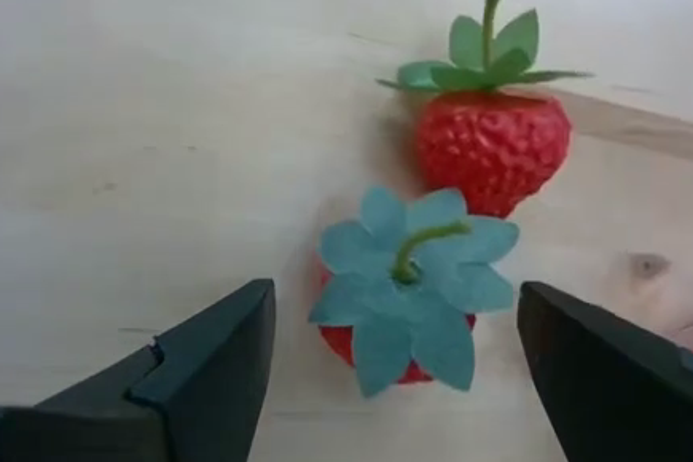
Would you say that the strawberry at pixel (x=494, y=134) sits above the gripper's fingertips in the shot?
yes

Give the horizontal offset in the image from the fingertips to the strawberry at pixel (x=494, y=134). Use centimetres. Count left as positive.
-1.9

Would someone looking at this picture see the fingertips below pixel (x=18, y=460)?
no

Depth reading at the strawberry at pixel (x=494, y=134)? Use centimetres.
10.3

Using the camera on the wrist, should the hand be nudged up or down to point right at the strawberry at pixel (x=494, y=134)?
up

